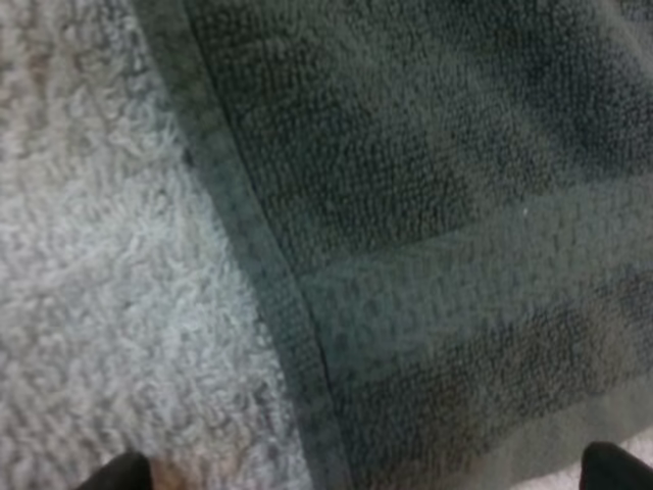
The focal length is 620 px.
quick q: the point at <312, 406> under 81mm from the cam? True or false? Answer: false
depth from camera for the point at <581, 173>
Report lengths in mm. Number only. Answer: 148
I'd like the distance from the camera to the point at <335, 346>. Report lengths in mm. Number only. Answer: 119
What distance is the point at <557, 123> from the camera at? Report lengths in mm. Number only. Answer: 143
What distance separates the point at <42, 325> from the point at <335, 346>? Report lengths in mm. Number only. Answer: 51
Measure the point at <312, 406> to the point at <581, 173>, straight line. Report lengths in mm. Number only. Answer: 84
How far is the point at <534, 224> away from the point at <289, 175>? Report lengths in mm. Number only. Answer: 60
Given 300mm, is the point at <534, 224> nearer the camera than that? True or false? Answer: true
